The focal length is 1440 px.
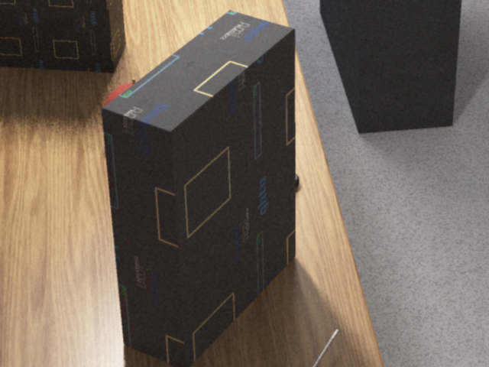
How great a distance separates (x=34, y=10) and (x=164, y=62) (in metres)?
0.41

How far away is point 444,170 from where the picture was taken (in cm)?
279.5

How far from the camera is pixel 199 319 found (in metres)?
1.07

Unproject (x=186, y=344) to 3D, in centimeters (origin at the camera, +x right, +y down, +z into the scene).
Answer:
(-4.3, 11.9, 106.8)

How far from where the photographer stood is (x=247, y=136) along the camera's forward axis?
1.05 m

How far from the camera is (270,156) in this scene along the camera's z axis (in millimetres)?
1093

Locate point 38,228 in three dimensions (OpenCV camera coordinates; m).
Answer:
(-0.175, 0.039, 1.228)

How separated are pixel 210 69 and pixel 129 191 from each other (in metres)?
0.10

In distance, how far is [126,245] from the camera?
1042 millimetres

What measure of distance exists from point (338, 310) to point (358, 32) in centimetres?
171.0

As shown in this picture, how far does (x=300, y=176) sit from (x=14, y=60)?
0.34 meters

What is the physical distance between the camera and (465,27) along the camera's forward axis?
127.64 inches

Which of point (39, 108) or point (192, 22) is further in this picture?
point (192, 22)

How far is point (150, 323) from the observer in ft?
3.52

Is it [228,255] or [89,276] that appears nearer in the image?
[228,255]

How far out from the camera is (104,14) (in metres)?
1.40
